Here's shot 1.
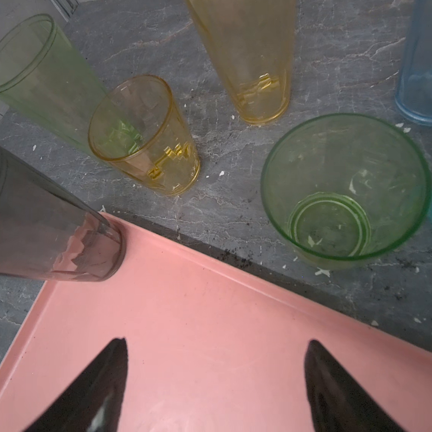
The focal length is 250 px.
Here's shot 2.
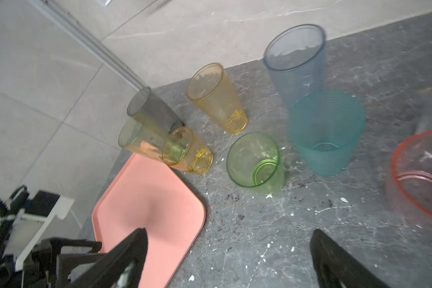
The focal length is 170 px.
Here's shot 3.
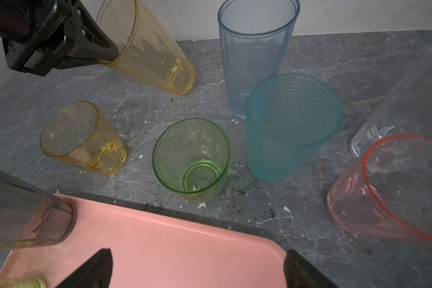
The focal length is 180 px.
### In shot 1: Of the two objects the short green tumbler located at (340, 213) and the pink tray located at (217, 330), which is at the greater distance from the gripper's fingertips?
the short green tumbler

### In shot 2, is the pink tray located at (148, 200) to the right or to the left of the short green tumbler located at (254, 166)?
left

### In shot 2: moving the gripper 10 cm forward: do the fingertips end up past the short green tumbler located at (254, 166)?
no

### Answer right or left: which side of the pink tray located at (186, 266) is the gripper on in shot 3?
right

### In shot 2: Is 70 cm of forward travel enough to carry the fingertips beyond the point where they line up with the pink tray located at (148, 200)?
yes

